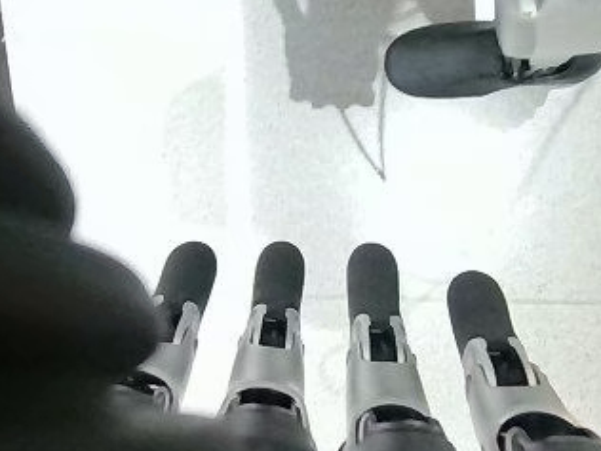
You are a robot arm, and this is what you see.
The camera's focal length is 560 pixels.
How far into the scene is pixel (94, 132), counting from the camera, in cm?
62.1 cm
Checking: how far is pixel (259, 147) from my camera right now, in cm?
60.5 cm
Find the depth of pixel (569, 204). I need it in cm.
54.8 cm
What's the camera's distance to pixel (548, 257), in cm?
55.9 cm
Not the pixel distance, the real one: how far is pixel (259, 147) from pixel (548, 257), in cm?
31.0 cm
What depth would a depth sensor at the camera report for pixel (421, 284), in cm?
58.9 cm
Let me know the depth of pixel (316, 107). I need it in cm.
58.7 cm
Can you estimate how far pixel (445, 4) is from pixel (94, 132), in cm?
38.5 cm
